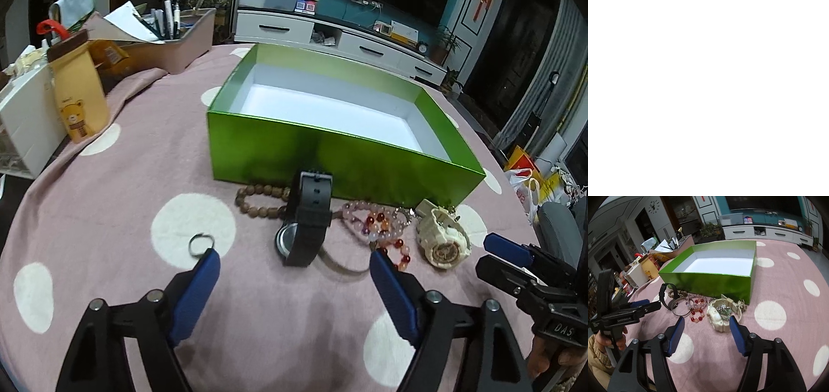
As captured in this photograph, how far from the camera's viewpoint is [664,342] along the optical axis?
6.9cm

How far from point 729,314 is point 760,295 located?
0.289 feet

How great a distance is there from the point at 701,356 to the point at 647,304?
14.2cm

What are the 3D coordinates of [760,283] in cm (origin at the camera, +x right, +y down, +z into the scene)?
(13.8, -2.6, 21.1)

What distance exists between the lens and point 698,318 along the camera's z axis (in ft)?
0.636

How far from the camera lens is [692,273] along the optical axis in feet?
0.623

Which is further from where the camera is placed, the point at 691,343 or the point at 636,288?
the point at 636,288

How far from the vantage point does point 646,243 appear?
514 mm

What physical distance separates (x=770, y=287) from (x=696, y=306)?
18.6 centimetres

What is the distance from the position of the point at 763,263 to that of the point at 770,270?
0.050m

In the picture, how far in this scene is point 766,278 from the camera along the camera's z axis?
0.215 m

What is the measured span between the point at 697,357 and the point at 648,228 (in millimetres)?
4680

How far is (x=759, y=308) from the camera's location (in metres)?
0.169

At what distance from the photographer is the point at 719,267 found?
310mm

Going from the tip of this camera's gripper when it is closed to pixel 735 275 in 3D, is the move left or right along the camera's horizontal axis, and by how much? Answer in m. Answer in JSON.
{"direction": "right", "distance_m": 0.046}

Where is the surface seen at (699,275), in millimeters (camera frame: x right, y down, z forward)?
(-16, -38, 186)

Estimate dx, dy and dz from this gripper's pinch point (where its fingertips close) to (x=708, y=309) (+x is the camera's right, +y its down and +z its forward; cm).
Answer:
(0.1, -0.8, 3.5)

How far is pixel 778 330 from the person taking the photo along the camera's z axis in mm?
123

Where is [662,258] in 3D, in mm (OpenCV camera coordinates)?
(-272, -218, 493)

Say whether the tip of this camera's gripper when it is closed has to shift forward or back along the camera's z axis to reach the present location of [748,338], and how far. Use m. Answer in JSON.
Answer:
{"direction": "back", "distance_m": 0.058}

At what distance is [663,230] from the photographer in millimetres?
2161

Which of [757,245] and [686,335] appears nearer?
[686,335]

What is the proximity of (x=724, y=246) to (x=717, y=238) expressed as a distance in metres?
1.575

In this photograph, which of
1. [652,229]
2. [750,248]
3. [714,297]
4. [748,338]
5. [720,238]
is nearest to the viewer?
[748,338]

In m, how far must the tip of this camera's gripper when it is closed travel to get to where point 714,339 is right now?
0.057

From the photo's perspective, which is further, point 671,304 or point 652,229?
point 652,229

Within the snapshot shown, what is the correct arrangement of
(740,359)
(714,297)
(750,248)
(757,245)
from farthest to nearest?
(757,245) > (750,248) > (714,297) > (740,359)
